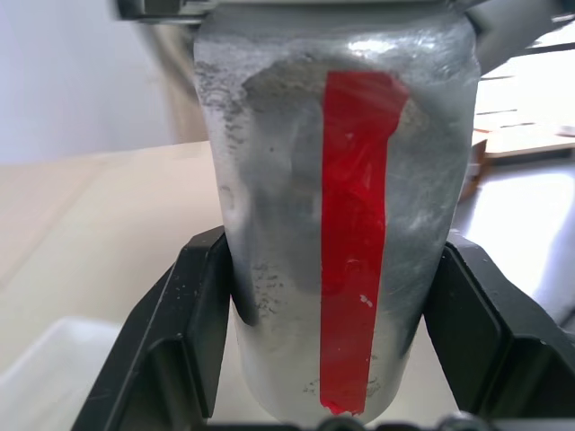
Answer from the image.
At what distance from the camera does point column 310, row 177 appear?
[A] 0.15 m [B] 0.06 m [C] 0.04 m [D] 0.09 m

B

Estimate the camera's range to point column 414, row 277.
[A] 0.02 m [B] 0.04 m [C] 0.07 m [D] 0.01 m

C

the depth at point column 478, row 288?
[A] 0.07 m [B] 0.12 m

A

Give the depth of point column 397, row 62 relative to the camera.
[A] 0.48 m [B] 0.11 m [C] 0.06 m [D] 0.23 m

C

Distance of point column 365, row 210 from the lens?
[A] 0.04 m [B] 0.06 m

B

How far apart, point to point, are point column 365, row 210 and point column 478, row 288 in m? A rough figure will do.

0.03 m.

